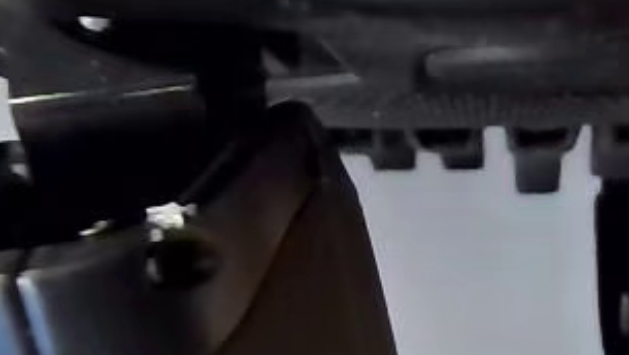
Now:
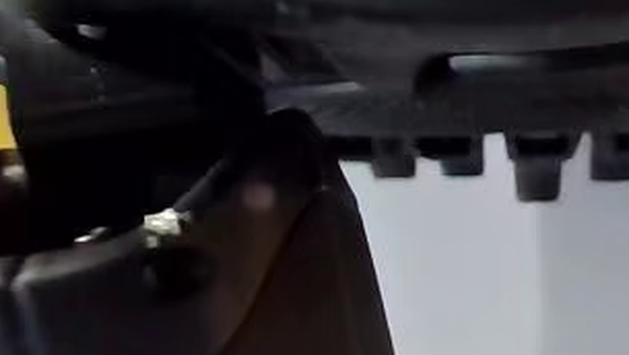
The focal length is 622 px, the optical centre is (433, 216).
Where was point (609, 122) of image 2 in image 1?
on the gripper
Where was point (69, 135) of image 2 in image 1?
on the gripper
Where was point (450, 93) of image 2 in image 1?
on the gripper
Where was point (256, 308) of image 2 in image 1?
on the gripper
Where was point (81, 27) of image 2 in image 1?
on the gripper
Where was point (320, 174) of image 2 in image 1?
on the gripper
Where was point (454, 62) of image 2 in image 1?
on the gripper
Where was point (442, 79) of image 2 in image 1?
on the gripper
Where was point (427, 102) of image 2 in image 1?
on the gripper
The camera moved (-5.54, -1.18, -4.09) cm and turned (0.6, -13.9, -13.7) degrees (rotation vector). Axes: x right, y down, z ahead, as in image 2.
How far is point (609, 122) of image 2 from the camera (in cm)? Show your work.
In image 1: it moves with the camera, so can't triangulate
Depth by eye ≈ 7.9 cm
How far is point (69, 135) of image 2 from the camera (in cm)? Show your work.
In image 1: it moves with the camera, so can't triangulate
Depth by eye ≈ 6.2 cm
